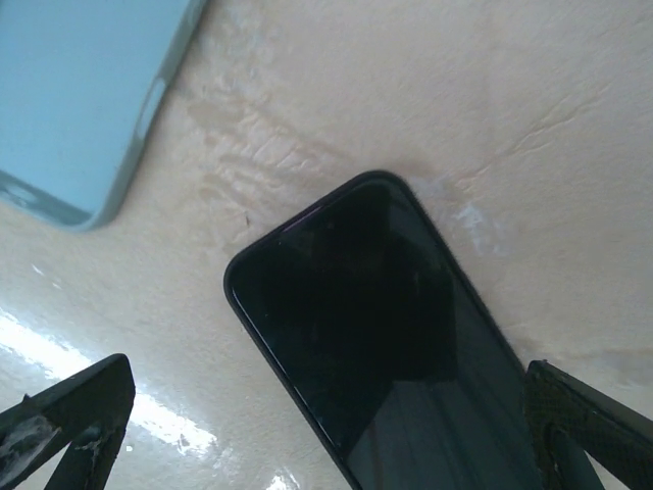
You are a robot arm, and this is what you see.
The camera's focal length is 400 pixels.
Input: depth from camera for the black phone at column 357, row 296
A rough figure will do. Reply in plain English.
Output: The camera's distance to the black phone at column 357, row 296 comes out to 140 millimeters.
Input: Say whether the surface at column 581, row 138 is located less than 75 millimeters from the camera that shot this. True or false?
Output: False.
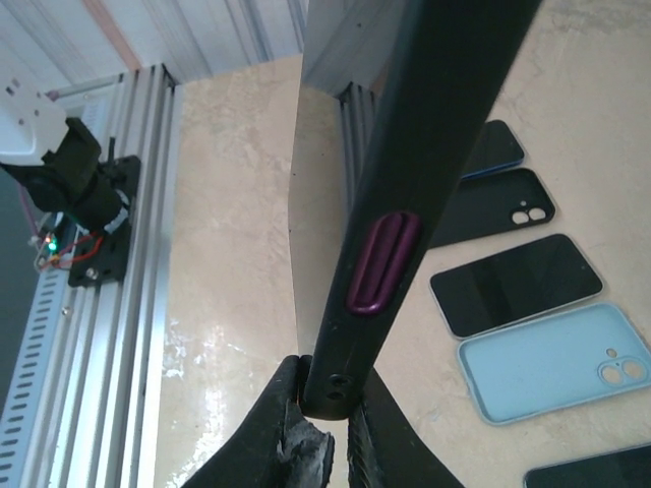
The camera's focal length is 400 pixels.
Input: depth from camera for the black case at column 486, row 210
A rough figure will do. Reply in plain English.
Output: The camera's distance to the black case at column 486, row 210 comes out to 432 millimeters.
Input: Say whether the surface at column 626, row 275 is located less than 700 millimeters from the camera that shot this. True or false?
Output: True.
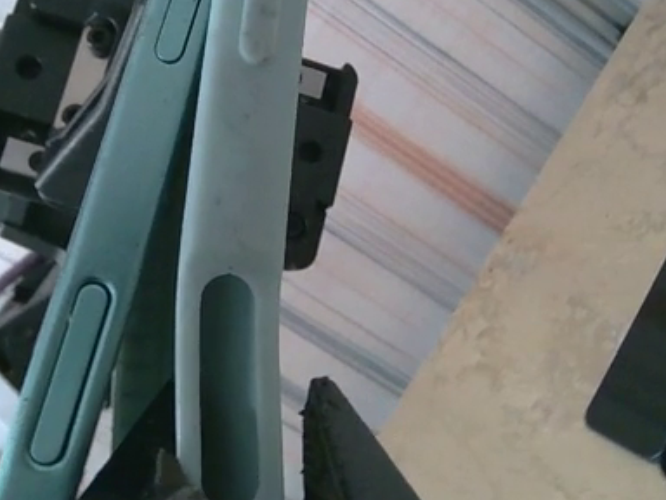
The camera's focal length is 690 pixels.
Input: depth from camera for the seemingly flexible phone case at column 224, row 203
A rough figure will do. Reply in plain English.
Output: The camera's distance to the seemingly flexible phone case at column 224, row 203 comes out to 69 millimeters.
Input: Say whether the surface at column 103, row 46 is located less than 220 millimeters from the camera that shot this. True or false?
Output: True.
